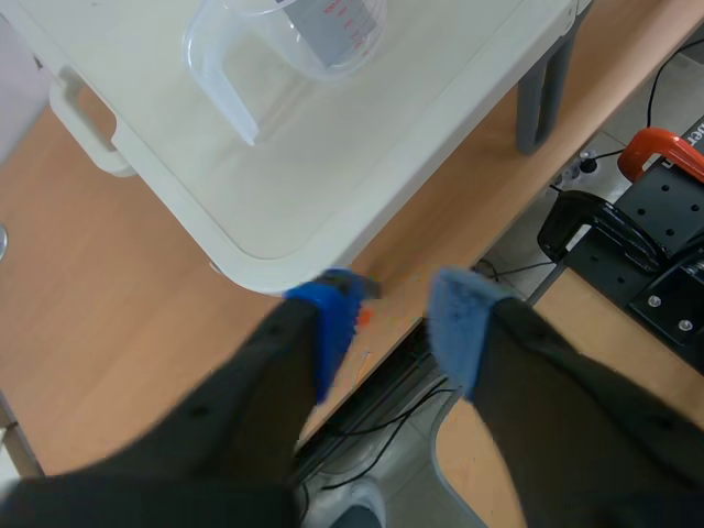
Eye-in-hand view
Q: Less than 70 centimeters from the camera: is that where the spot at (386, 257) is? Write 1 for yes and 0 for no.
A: 1
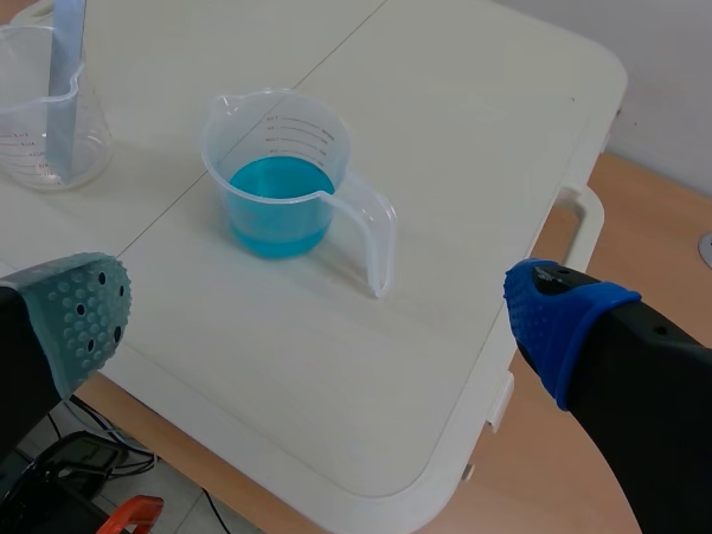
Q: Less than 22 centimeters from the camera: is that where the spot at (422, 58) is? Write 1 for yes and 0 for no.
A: 0
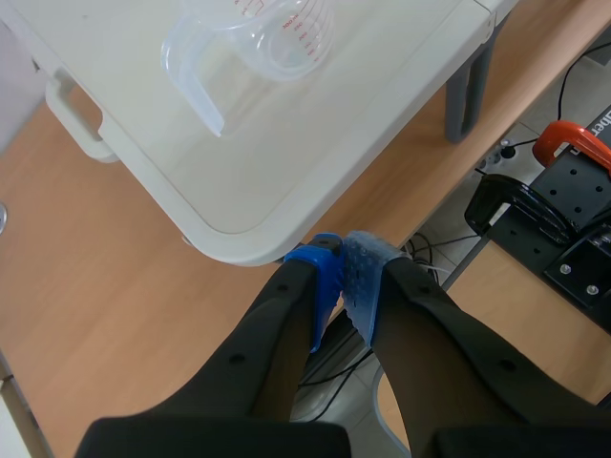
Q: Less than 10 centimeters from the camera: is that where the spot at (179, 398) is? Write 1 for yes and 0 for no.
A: 1
